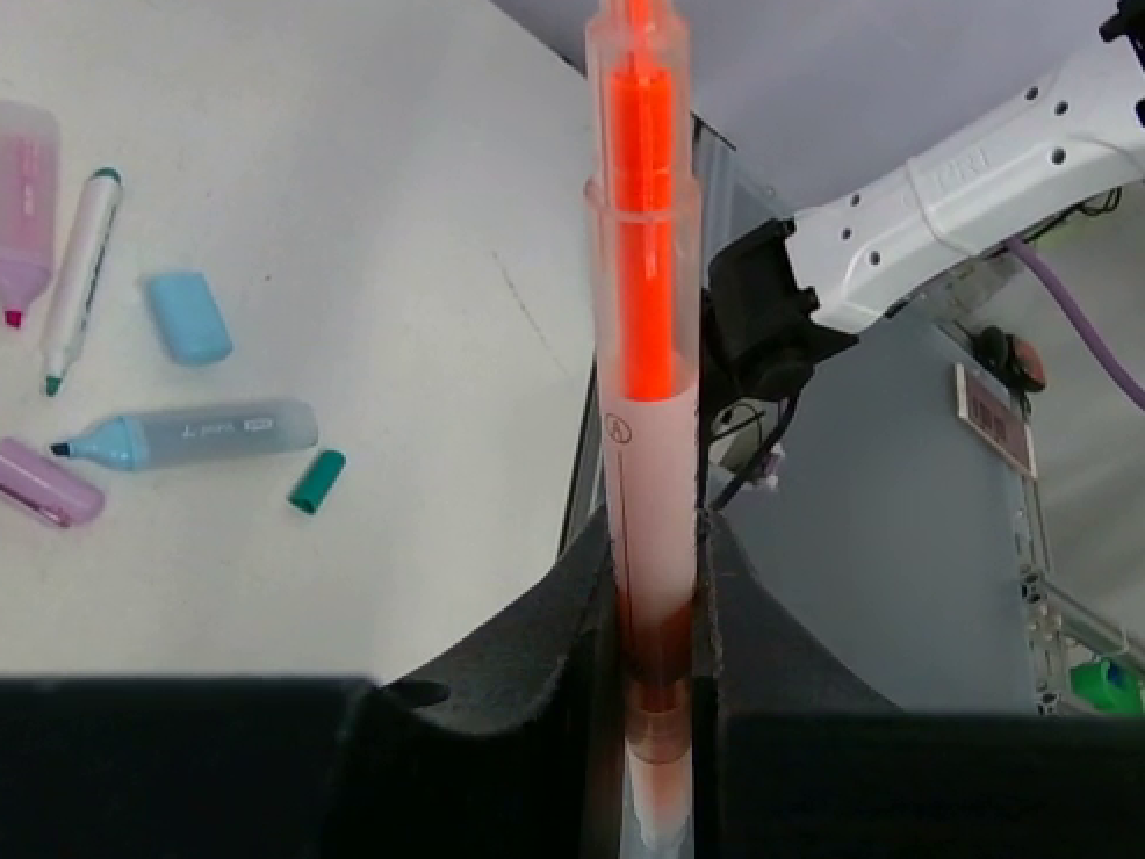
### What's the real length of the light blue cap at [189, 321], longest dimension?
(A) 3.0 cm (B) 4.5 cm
(B)

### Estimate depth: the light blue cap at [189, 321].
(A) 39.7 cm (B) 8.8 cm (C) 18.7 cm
(A)

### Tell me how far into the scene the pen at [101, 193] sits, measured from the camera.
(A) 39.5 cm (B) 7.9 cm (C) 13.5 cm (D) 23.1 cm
(A)

